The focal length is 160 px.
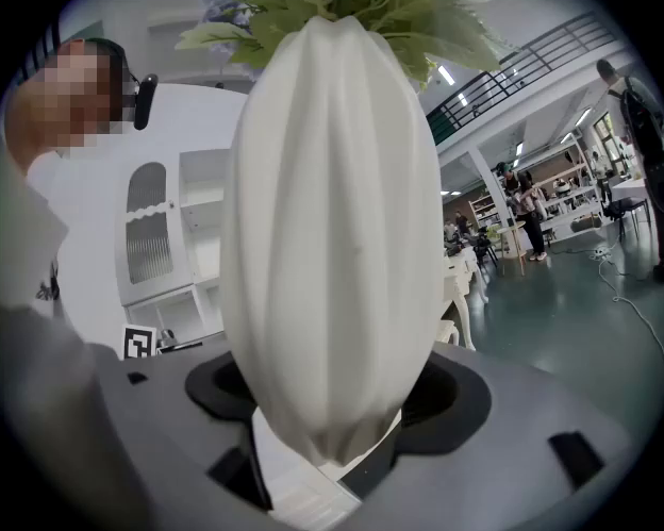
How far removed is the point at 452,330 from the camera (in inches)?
38.46

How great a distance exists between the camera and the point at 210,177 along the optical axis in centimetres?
70.8

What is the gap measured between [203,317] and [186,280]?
7.05 inches

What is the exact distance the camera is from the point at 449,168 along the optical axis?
3.01m

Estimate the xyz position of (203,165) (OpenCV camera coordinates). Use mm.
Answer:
(-661, -508, 615)

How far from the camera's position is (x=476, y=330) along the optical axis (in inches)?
69.13

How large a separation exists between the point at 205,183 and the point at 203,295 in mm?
631

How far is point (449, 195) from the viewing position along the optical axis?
4.49 metres

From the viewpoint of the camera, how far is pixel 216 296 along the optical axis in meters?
0.75

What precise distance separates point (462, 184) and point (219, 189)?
636.2cm

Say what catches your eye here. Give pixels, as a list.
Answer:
- vase (334, 237)

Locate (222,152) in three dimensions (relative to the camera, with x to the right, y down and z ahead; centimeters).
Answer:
(-54.7, -55.9, 61.2)

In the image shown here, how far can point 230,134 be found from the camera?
33.40 inches

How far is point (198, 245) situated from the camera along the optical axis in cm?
71.5

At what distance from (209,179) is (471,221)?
6.27 meters
